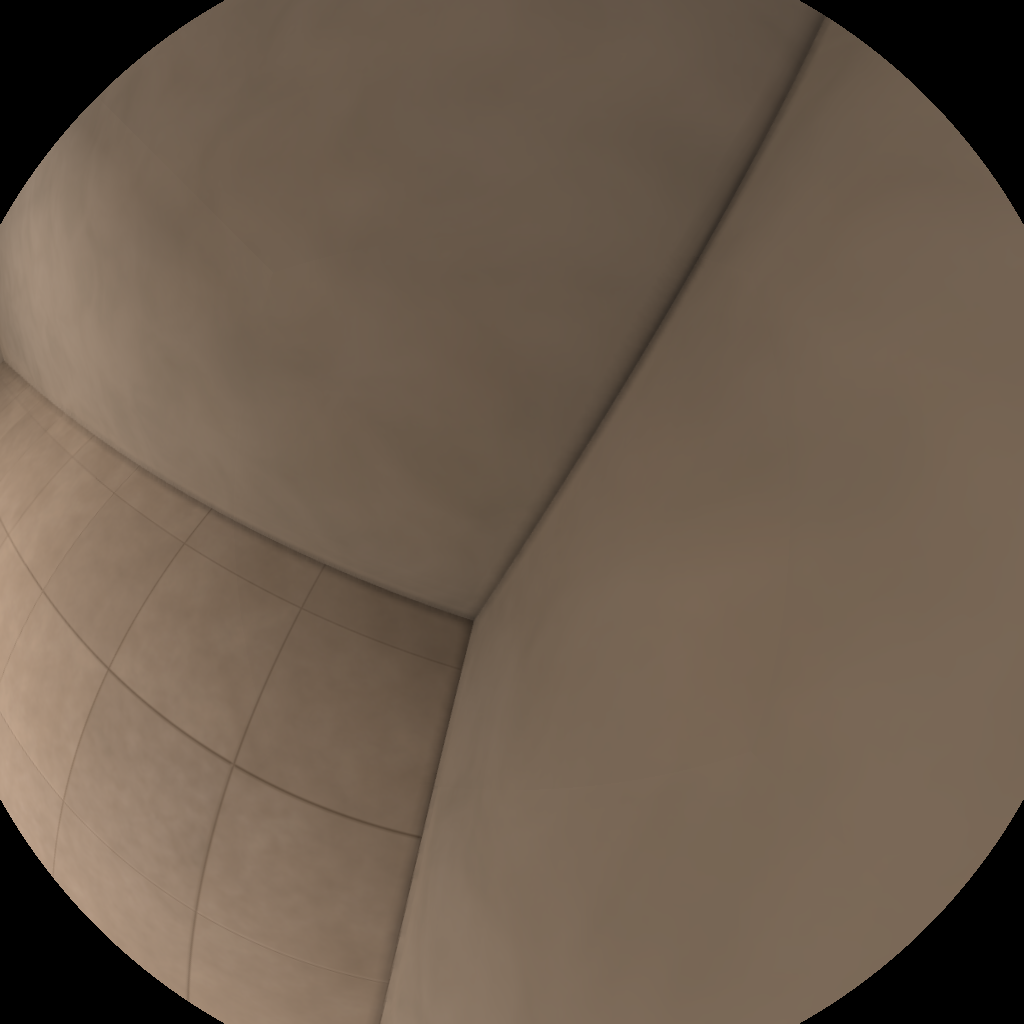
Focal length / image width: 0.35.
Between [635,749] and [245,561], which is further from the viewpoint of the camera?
[245,561]

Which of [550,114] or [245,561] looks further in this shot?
[245,561]

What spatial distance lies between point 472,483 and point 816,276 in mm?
736

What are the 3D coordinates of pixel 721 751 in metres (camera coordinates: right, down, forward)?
(0.126, 0.144, 0.152)

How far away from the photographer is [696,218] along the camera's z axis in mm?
356

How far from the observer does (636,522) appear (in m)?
0.384

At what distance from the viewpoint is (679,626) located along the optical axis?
247 millimetres

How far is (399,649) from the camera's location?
1096 millimetres

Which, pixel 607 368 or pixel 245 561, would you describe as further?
pixel 245 561

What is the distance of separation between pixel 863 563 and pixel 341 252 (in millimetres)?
775

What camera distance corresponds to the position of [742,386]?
0.257m

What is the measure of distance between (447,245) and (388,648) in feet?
3.725

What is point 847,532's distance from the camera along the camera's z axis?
12.9 cm

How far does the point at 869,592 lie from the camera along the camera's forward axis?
0.344 ft

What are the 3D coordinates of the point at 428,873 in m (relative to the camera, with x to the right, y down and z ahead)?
(-0.198, 0.858, 0.507)

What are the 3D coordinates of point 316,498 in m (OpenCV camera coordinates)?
(-0.577, -0.040, 0.935)

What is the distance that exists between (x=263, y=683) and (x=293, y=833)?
1.591ft

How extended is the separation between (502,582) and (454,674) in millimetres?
396

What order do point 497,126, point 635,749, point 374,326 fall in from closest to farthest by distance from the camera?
point 635,749, point 497,126, point 374,326

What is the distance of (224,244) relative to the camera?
0.424m

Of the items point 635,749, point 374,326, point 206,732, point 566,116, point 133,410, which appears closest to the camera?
point 635,749

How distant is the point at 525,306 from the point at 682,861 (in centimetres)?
68.5

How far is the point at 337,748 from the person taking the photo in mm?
803
